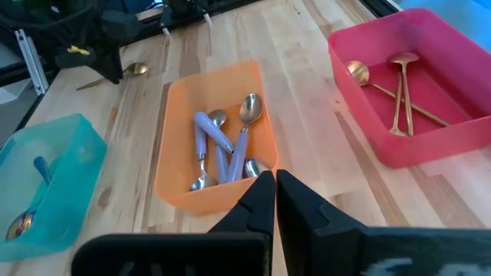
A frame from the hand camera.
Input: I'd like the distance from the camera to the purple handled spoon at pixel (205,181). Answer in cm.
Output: I'd estimate 29.9 centimeters.
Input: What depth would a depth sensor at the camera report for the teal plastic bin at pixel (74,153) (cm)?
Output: 33.1 centimeters or so.
